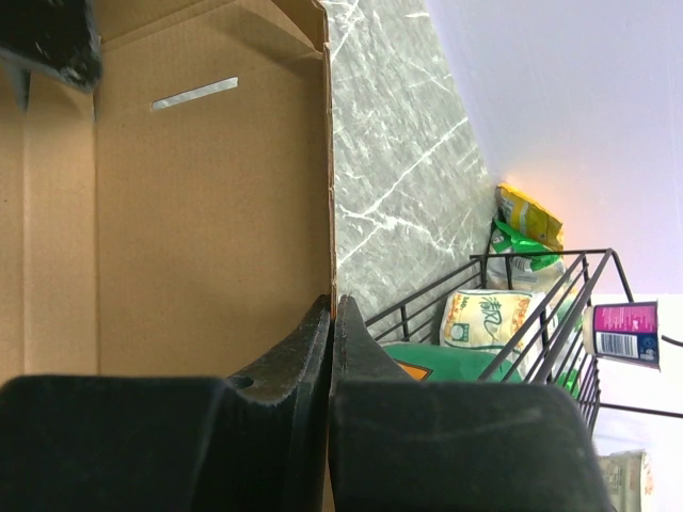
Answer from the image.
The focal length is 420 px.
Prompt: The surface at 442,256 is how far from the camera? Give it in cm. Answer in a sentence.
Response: In this image, the depth of the surface at 442,256 is roughly 50.6 centimetres.

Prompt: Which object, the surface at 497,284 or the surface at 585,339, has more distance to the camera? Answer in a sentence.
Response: Looking at the surface at 497,284 and the surface at 585,339, the one further back is the surface at 497,284.

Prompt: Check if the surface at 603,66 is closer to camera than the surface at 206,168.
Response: Nope

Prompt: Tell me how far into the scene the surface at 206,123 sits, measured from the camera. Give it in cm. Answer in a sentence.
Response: The surface at 206,123 has a depth from the camera of 17.4 centimetres.

